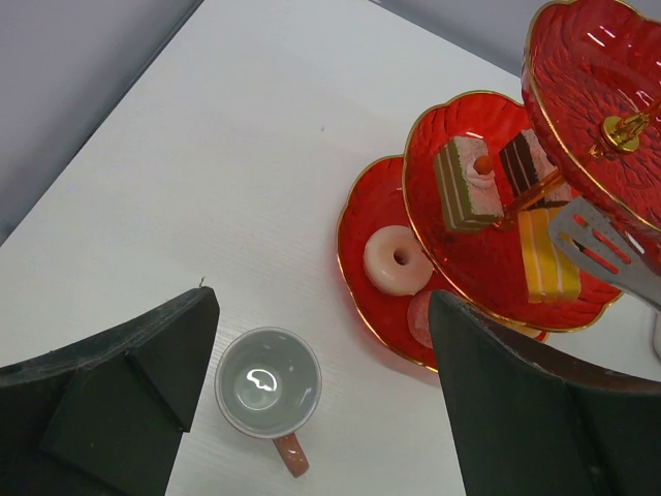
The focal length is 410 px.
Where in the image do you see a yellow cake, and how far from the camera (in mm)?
[544, 269], 284 mm

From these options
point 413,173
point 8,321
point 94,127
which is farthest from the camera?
point 94,127

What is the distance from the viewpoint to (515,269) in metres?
0.304

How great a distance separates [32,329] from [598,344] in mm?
547

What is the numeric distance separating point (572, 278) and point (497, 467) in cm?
23.3

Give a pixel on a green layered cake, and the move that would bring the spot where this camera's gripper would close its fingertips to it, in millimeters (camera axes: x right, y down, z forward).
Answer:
(454,184), offset (92, -66, 146)

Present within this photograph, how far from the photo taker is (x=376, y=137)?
1.549 feet

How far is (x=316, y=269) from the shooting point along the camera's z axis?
39.4 centimetres

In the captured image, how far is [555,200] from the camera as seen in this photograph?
0.307 metres

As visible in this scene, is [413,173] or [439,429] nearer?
[413,173]

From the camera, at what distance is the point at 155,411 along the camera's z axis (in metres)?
0.099

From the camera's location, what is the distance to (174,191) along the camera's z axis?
0.389 meters

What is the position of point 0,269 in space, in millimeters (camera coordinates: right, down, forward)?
(-275, 14, 328)

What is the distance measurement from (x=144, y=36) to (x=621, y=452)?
53.5 cm

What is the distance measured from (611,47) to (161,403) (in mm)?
294

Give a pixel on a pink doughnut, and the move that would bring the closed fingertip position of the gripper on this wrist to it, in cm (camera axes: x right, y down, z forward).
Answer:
(398, 259), offset (6.6, -0.9, 24.8)

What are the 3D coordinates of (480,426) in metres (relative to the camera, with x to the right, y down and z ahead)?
(0.035, 0.042, 0.096)

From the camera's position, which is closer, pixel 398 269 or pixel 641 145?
pixel 641 145

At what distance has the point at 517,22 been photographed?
0.548 metres

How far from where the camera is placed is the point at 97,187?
0.372 meters

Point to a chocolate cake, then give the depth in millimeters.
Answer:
[527,162], 304 millimeters
